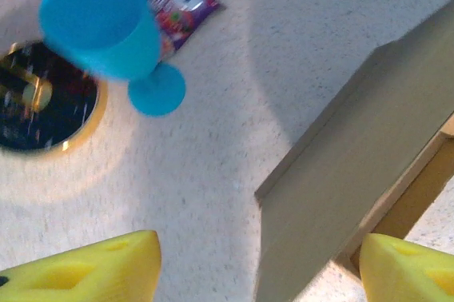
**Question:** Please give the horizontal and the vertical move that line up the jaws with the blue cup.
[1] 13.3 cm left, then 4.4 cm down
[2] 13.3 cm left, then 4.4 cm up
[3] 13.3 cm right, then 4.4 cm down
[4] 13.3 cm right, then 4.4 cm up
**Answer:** [2]

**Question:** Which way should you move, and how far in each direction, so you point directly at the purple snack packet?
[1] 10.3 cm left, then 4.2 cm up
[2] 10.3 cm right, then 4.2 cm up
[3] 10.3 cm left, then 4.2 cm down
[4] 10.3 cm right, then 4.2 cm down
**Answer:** [1]

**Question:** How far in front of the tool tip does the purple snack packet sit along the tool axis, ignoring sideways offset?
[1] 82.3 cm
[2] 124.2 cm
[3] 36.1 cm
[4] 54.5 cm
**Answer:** [3]

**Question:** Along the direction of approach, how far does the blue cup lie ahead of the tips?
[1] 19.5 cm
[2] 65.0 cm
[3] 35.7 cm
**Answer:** [1]

